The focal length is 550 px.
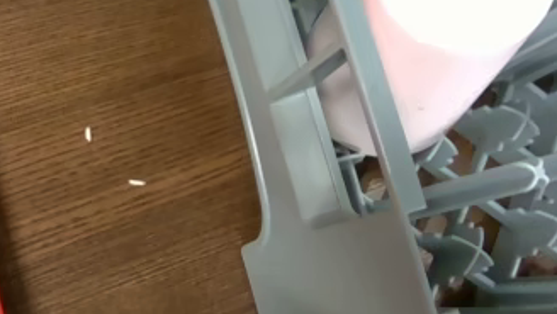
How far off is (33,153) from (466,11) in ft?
0.54

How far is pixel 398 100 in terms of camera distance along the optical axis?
0.660ft

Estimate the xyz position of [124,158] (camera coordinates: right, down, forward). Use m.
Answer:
(-0.067, 0.000, 0.233)

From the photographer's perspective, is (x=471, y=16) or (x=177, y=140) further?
(x=177, y=140)

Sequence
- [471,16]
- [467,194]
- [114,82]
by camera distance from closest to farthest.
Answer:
[471,16] < [467,194] < [114,82]

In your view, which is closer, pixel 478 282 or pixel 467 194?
pixel 467 194

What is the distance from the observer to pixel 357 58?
0.17 meters

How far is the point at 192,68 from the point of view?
0.26 metres

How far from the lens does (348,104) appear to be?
8.08 inches

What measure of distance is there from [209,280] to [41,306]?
7.2 centimetres

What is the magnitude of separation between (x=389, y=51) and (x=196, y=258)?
0.11 meters

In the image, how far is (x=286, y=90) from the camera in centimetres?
19.9

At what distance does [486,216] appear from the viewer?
0.30m

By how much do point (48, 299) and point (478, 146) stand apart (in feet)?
0.73

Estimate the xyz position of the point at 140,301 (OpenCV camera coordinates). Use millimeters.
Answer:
(-57, 60, 219)

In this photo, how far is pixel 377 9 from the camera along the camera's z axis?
186 millimetres

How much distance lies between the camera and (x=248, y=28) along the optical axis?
0.21 m

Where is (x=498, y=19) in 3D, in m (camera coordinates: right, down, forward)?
(0.065, -0.041, 0.188)

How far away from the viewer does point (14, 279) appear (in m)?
0.20

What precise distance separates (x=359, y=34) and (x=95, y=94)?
4.73 inches

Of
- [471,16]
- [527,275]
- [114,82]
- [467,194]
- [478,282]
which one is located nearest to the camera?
[471,16]

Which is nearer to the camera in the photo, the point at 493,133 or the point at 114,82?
the point at 114,82

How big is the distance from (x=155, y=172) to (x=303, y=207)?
2.90 inches
